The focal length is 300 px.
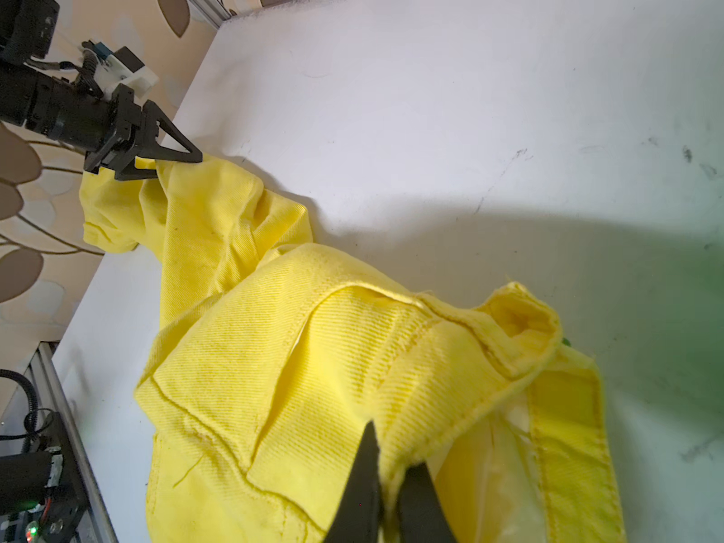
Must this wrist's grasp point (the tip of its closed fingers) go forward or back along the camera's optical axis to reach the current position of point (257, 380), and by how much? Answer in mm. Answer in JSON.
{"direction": "forward", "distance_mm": 68}

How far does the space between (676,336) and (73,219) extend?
0.912m

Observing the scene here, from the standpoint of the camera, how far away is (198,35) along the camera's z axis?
2.266 feet

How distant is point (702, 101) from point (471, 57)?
172mm

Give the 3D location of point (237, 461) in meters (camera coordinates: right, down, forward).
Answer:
(-0.062, 0.089, 0.160)

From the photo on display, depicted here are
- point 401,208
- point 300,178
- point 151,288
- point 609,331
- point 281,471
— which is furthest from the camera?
point 151,288

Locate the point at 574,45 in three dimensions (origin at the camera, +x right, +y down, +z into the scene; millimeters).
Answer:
(165, -164, 219)

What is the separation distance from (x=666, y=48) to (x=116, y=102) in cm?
50.5

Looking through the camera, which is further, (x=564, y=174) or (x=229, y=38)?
(x=229, y=38)

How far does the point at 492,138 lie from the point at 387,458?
237 mm

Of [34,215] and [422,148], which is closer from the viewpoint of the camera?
[422,148]

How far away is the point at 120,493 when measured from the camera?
14.59 inches

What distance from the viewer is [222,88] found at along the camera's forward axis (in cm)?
53.6

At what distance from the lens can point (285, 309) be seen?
0.532ft

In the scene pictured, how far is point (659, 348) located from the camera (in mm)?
149

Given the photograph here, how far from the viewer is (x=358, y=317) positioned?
11.9cm

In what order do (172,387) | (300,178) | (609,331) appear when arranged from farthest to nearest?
(300,178) > (172,387) > (609,331)

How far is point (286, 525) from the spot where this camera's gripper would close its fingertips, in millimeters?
84

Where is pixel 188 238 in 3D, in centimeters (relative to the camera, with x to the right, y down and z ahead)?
(-18.3, -3.4, 33.8)

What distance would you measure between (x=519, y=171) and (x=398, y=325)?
17.4cm

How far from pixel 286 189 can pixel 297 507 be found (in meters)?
0.293

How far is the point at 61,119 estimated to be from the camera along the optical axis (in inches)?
13.64

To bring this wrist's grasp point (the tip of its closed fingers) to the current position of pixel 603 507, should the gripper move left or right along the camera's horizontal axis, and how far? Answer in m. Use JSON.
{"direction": "right", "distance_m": 0.106}

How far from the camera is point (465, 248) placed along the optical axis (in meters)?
0.221

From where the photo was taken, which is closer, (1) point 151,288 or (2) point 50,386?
(1) point 151,288

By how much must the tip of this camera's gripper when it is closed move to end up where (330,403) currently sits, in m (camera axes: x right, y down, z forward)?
(-0.019, 0.004, 0.037)

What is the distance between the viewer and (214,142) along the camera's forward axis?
0.489 meters
